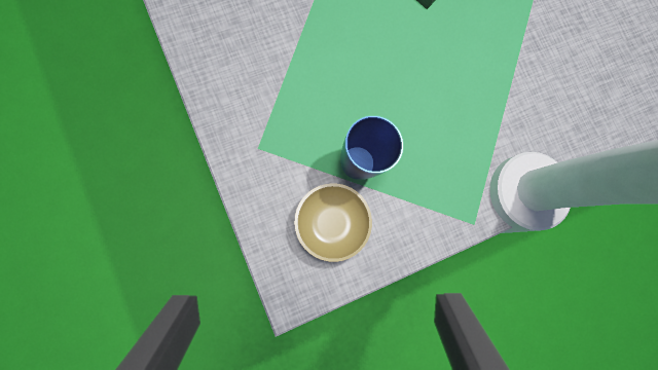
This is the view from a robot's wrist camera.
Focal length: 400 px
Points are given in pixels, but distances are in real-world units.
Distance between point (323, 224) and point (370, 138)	10.5cm
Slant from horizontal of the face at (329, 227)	0°
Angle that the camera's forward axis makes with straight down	11°
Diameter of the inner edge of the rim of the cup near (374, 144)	5.2cm
